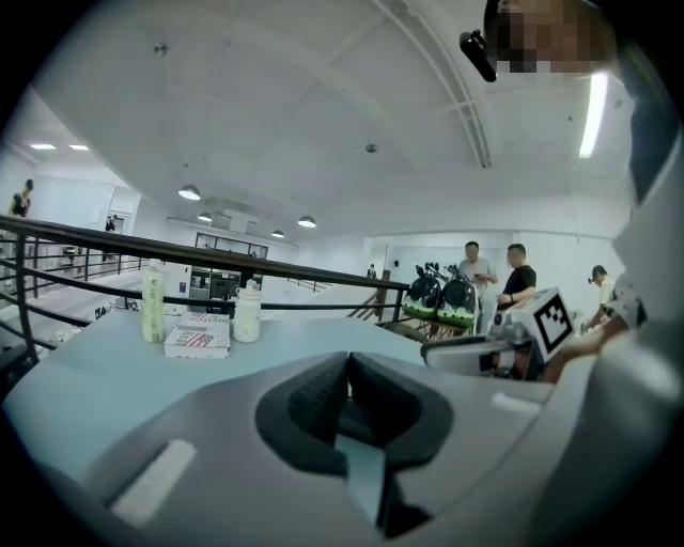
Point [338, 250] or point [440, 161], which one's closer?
Point [440, 161]

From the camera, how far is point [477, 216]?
2.4 metres

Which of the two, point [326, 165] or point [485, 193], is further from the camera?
Point [326, 165]

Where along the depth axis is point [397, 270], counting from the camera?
5.6 metres

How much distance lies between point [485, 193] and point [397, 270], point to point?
3.7 metres

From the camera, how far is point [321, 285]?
5.8 metres

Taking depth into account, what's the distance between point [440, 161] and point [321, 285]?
5.1 metres

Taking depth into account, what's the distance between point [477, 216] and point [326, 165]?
3.4 metres

